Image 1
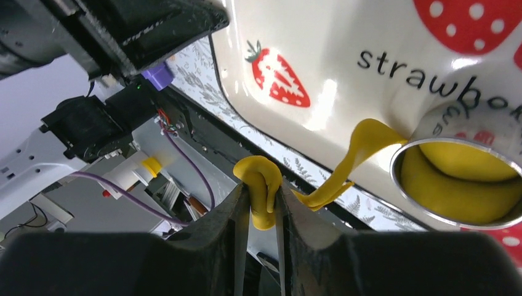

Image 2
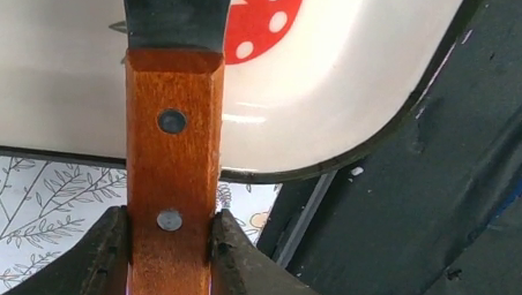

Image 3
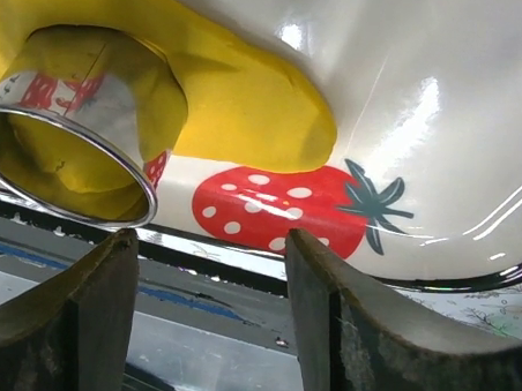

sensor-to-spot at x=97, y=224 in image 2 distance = 12.0 cm
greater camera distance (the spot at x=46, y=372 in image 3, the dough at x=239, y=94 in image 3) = The dough at x=239, y=94 in image 3
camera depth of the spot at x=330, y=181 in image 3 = 18.4 cm
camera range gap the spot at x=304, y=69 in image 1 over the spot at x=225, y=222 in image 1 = 10.8 cm
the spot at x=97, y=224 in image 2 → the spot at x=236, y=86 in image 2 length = 5.9 cm
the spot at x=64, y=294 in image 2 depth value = 7.6 cm
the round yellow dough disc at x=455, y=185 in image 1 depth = 15.9 cm
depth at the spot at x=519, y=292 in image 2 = 25.2 cm
